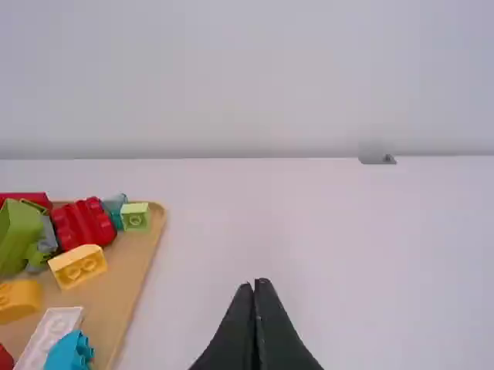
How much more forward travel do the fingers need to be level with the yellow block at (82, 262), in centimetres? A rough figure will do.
18
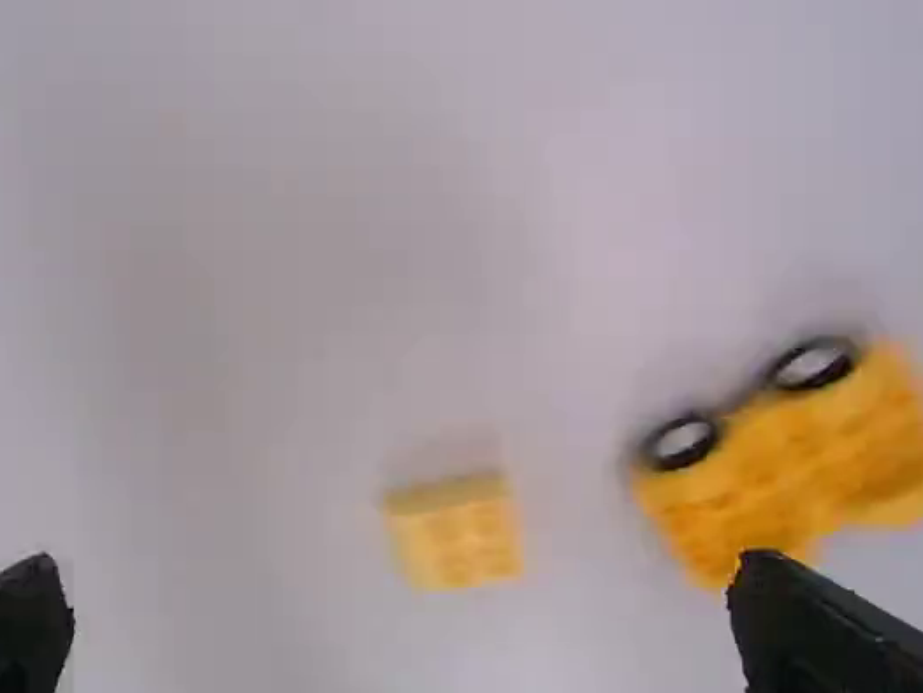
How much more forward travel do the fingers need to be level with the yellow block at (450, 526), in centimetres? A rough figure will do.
12
